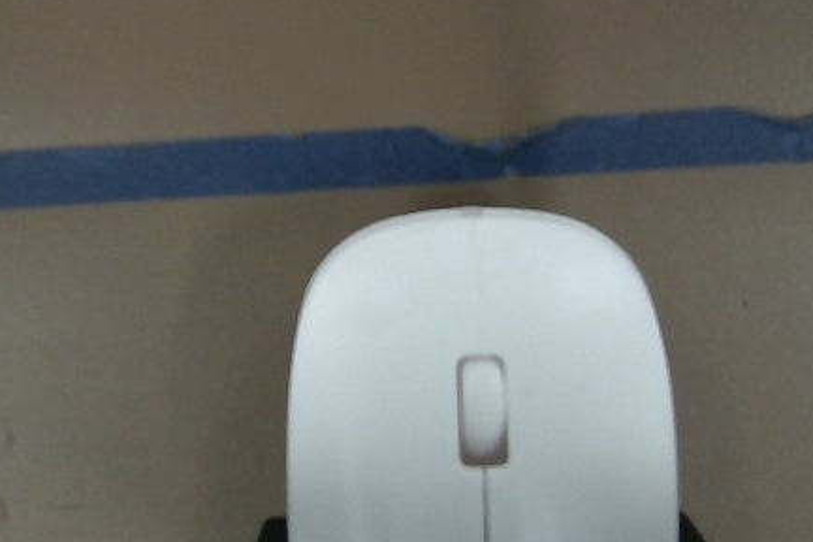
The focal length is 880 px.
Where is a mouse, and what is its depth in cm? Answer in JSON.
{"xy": [482, 437], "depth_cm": 14.0}
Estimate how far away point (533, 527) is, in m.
0.139
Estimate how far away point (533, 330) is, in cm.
14.0
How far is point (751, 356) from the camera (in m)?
0.172
